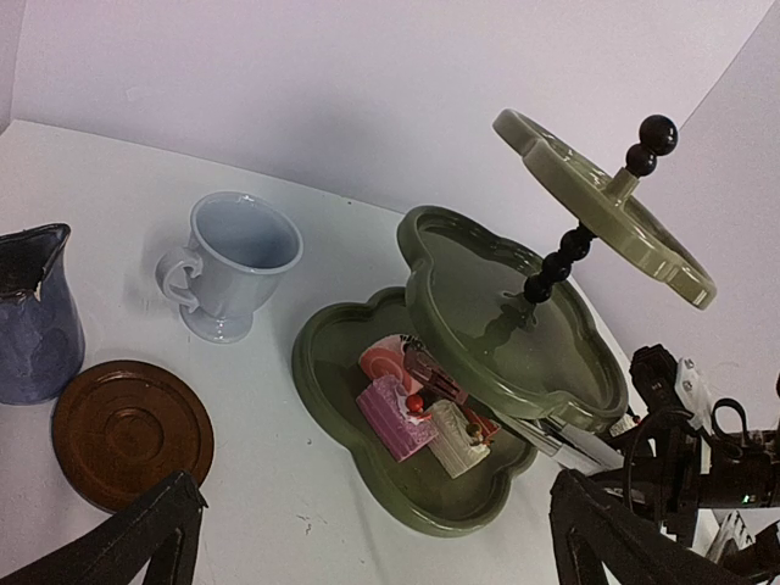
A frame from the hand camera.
Relative to where the hand is now, is the three-tier stand located at x=488, y=317 left or right?
Answer:
Right
How far should the end effector advance along its axis to be level with the three-tier stand located at x=488, y=317?
Answer:
193 millimetres
